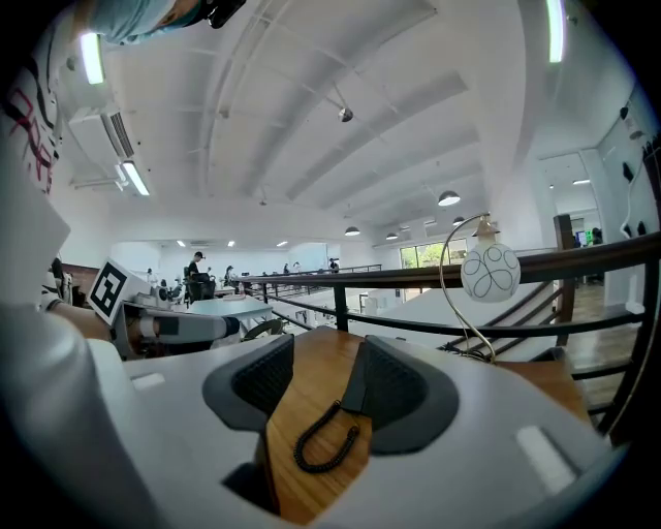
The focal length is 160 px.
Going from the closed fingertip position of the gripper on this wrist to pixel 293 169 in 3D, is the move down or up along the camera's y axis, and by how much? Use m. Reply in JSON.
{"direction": "up", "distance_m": 2.467}

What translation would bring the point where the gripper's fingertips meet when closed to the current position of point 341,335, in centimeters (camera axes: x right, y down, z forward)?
(7.6, 31.7, 62.6)

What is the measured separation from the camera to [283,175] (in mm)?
3894

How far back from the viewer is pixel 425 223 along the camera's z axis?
5540mm

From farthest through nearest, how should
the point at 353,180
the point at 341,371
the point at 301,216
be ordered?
1. the point at 301,216
2. the point at 353,180
3. the point at 341,371

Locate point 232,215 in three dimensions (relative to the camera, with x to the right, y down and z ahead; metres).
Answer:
(-2.900, -1.390, 4.294)

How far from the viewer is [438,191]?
444.7 centimetres

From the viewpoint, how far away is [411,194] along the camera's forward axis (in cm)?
477.6

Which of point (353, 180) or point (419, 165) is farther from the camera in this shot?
point (353, 180)

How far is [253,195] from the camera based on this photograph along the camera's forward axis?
4515 millimetres

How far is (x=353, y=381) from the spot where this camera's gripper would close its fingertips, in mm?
324

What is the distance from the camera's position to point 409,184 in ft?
14.31

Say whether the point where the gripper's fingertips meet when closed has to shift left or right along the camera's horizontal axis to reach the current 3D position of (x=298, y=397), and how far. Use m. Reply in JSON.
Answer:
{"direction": "left", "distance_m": 0.069}

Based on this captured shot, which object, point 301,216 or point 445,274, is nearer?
point 445,274

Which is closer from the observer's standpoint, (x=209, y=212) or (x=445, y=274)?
(x=445, y=274)

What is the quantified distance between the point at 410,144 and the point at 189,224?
6.26 m

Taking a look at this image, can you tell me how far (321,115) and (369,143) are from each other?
1.29 metres

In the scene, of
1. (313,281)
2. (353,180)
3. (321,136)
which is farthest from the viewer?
(353,180)

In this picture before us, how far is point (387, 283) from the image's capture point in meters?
0.67

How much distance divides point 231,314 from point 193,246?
15.172 ft

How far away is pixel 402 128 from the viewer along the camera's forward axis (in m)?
2.53

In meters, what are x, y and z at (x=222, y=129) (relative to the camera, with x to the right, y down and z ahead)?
(-1.909, -2.389, 2.026)

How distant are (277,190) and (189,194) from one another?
273.7 cm

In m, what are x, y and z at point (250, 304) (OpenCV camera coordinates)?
(-0.882, 0.500, 1.659)

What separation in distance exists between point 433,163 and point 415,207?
7.002ft

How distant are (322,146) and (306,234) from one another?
2.93 m

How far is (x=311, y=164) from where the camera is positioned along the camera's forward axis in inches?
145.79
